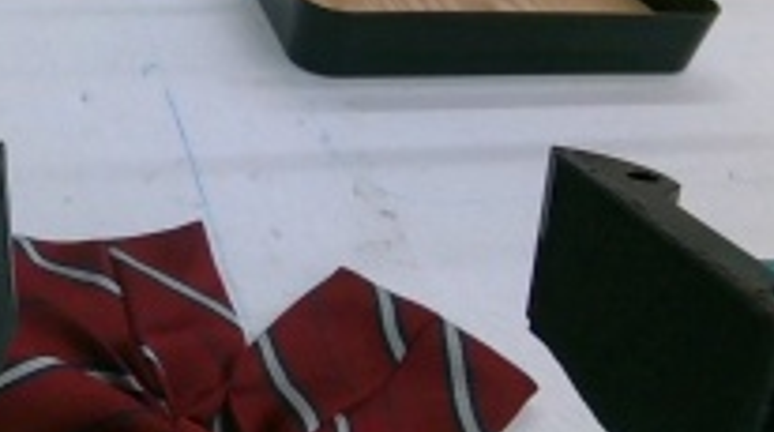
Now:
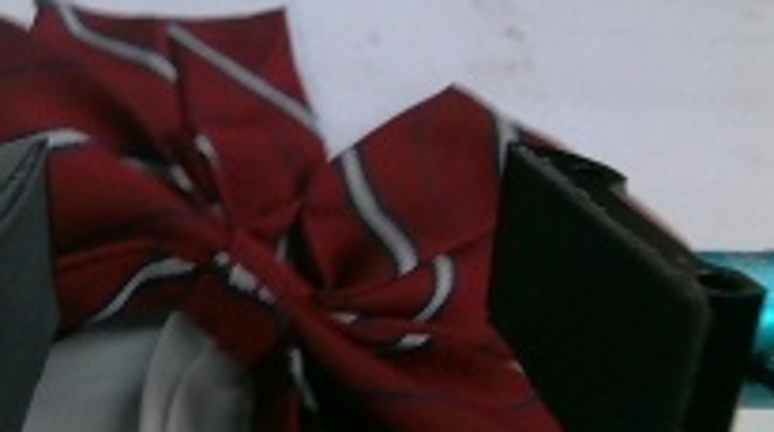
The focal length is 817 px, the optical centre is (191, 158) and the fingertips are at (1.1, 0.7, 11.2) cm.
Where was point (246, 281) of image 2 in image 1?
out of view
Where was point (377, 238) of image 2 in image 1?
[289, 406]
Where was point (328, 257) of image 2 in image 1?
[252, 428]
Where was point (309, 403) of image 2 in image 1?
out of view
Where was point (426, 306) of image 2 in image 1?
out of view
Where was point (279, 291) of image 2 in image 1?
out of view
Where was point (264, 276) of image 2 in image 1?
out of view
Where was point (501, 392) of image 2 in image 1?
out of view
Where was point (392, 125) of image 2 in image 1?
[296, 308]
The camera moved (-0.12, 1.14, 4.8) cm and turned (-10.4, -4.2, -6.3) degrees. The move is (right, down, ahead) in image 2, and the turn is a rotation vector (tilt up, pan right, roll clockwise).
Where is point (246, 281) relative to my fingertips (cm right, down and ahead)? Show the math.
Match in image 1: out of view, so can't triangulate
Estimated depth ≈ 12.6 cm
Right of the camera = (x − centre x) × depth / focal length = (246 − 191) × 12.6 / 817 = 0.8 cm
Down from the camera = (y − centre y) × depth / focal length = (281 − 158) × 12.6 / 817 = 1.9 cm
Offset = (right, down, depth) − fingertips = (0.8, 1.9, 12.6) − (1.1, 0.7, 11.2) = (-0.3, 1.2, 1.4) cm
Would the fingertips close on that exact spot? maybe
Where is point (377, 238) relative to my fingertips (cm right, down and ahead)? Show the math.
Match in image 1: (289, 406)
Lens distortion: small
Corrected for the turn = (289, 406) rotated by (10.4, 4.2, 6.3) degrees = (326, 265)
Parallax in x = 326 − 377 = -51 px
Pixels from centre = 326 − 191 = 135 px
Depth = (focal length × move right − pixels from centre × move ahead) / parallax = (817 × (-0.12) − 135 × 4.8) / (-51) = (-98.04 − 648) / (-51) = -746.04 / (-51) = 14.6 cm
Right of the camera = (x − centre x) × depth / focal length = (377 − 191) × 14.6 / 817 = 3.3 cm
Down from the camera = (y − centre y) × depth / focal length = (238 − 158) × 14.6 / 817 = 1.4 cm
Offset = (right, down, depth) − fingertips = (3.3, 1.4, 14.6) − (1.1, 0.7, 11.2) = (2.2, 0.7, 3.4) cm
Would the fingertips close on that exact spot? no
